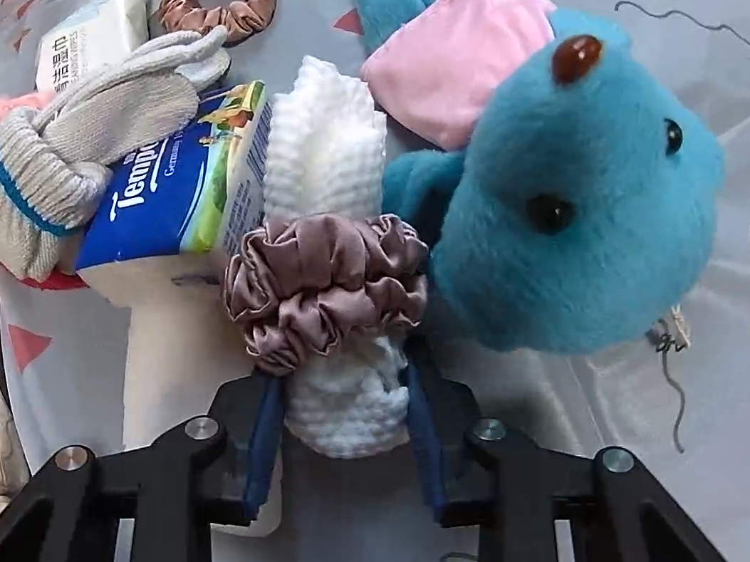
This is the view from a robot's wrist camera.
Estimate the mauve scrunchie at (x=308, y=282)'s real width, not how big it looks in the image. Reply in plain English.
The mauve scrunchie at (x=308, y=282): about 2.8cm.
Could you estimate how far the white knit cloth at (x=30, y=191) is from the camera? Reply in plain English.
Approximately 11.1cm.
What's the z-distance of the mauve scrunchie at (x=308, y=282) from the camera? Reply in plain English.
Depth: 9.6cm.
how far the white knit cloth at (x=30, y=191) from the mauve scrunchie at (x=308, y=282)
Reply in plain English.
About 9.4cm apart.
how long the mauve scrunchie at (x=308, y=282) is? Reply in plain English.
close to 4.8cm
